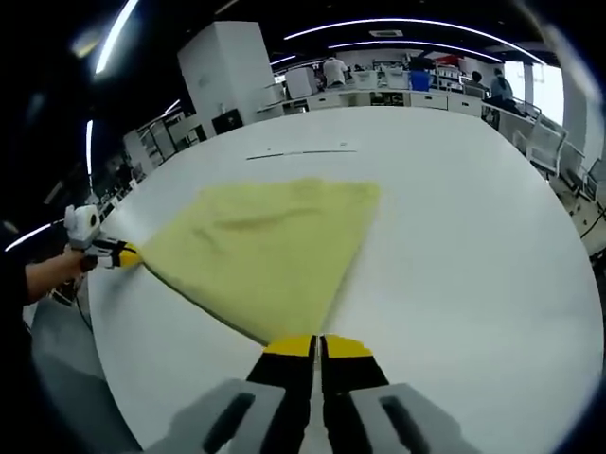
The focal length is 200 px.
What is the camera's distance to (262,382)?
6.4 cm

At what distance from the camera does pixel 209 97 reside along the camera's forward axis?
2076mm

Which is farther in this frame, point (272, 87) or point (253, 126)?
point (272, 87)

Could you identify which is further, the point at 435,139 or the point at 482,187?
the point at 435,139

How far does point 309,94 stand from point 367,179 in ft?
7.470

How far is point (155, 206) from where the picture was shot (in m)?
0.465

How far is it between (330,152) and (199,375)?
1.352ft

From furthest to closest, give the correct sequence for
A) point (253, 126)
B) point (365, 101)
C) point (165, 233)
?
point (365, 101) → point (253, 126) → point (165, 233)

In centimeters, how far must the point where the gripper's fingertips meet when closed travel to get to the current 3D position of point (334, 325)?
1.4

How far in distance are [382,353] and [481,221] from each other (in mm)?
185

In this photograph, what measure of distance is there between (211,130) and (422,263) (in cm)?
341.3

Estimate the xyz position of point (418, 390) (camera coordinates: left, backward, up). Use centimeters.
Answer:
(-6.8, -9.0, -9.6)

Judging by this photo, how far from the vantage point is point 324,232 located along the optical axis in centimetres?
20.6

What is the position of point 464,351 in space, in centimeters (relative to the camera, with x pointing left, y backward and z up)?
(-10.7, -9.6, -7.8)

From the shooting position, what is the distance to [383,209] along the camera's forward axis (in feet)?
0.717

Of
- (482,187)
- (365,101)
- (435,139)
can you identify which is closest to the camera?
(482,187)

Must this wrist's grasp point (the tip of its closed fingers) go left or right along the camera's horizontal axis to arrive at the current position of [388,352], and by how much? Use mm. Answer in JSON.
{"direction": "right", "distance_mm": 40}

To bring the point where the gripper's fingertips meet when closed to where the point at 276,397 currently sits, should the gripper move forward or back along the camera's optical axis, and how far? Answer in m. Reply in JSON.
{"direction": "back", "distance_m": 0.075}

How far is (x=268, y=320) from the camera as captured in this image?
0.152 m

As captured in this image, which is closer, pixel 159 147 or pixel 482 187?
pixel 482 187

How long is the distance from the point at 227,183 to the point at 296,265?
11.78 inches

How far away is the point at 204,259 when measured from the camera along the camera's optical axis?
0.738 ft

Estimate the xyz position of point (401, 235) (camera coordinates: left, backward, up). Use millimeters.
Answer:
(-88, -186, 7)

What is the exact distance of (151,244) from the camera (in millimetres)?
299

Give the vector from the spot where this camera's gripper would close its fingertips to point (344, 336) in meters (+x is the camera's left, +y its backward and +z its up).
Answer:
(-0.010, -0.004, -0.013)

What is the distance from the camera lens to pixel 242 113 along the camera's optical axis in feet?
7.087

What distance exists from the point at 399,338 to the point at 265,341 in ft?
0.328
